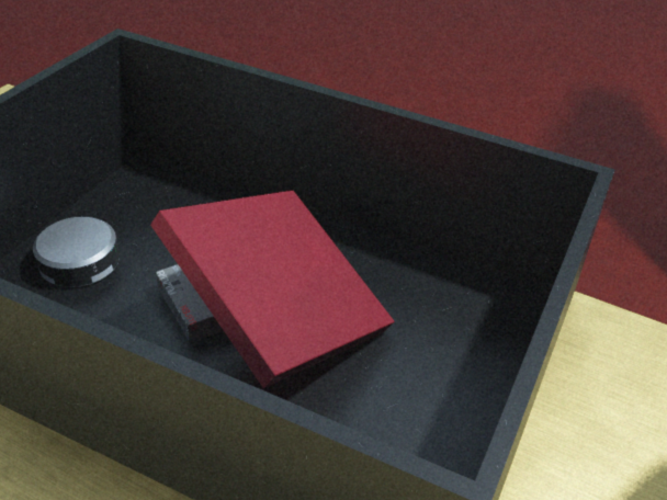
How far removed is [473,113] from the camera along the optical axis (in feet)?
8.183

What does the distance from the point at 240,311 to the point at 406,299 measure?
0.229 m

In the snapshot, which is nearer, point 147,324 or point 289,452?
point 289,452

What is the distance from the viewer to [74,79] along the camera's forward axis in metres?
0.848

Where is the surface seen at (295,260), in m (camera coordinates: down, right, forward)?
(0.010, -0.037, 0.729)

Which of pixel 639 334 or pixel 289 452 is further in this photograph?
pixel 639 334

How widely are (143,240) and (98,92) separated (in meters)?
0.187

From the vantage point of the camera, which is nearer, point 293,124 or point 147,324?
point 147,324

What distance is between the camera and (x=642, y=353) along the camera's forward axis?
2.478ft

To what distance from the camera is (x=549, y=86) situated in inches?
104.53

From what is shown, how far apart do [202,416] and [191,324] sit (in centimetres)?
21.3

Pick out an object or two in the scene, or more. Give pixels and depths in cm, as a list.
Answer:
- box [272, 281]: 68.8 cm
- can [76, 251]: 79.8 cm

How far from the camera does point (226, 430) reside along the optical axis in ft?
1.734

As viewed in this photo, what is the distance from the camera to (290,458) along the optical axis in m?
0.511

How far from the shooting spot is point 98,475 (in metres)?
0.642

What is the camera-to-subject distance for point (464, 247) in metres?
0.837

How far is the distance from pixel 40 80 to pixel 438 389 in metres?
0.529

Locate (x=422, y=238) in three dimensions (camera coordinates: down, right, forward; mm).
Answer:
(-13, 104, 859)
